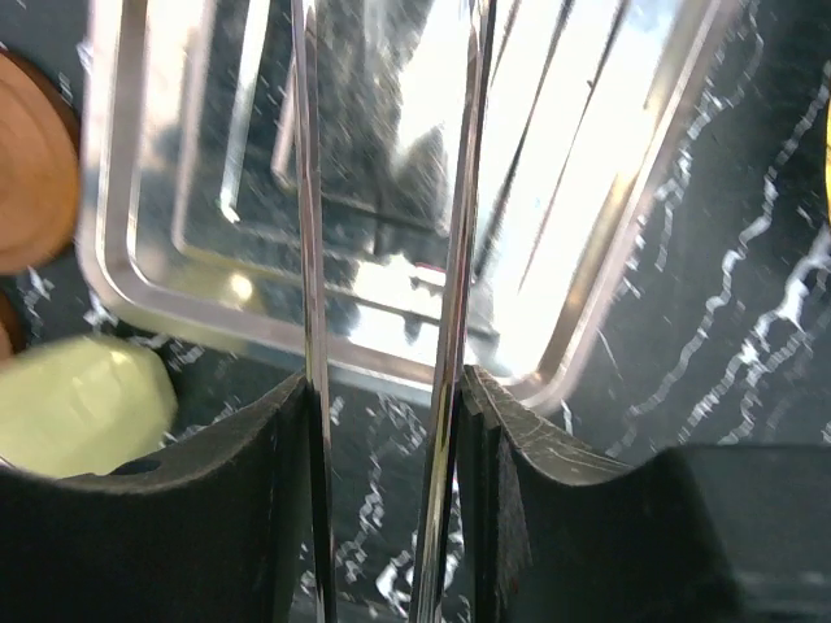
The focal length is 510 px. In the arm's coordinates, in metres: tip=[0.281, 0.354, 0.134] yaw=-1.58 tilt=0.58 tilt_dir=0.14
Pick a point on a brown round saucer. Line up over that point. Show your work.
Brown round saucer: pixel (39, 156)
Spot straight below the gripper: (415, 279)
Error right in the picture: about -0.177 m
Error up in the picture: about 0.058 m
Picture right, in the arm's axes = (cos(yaw), sin(yaw)) = (cos(-1.58), sin(-1.58)) = (-0.009, -1.000)
Picture up, in the arm's axes = (-sin(yaw), cos(yaw)) = (1.000, -0.009)
Move = error right * picture right + error up * picture up = -0.177 * (-0.009, -1.000) + 0.058 * (1.000, -0.009) = (0.060, 0.176) m
New position = tip + move = (0.281, 0.354) + (0.060, 0.176) = (0.341, 0.530) m
Length of the move = sqrt(0.060^2 + 0.176^2) = 0.186 m
Lined up to begin with (within 0.02 m)? 0.186 >= 0.02, so no
